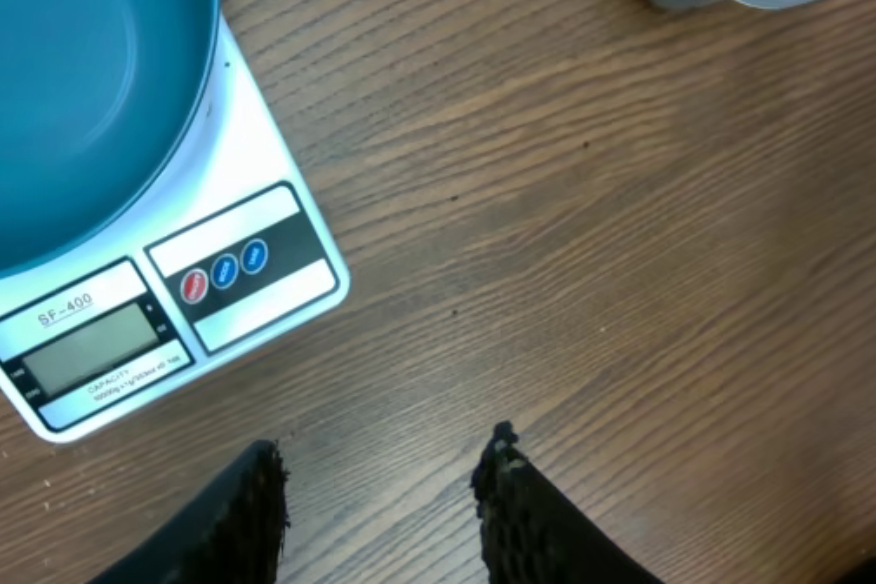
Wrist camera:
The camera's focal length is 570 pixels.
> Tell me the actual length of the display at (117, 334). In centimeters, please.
5.1 centimetres.
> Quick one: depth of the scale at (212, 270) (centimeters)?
24.4 centimetres.
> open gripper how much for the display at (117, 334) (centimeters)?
2.0 centimetres.
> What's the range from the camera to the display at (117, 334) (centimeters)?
24.0 centimetres.
